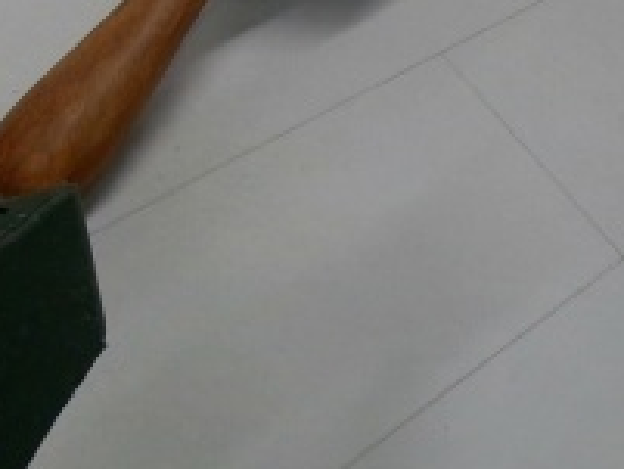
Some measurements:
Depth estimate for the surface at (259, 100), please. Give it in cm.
Roughly 22.0cm from the viewpoint.
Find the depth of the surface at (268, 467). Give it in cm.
Estimated at 17.0cm.
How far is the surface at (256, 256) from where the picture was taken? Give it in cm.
Close to 19.6cm.
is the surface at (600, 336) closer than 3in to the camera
no
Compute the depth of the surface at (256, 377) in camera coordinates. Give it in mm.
That's 181mm.
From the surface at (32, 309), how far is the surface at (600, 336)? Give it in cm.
It's about 15.9cm.
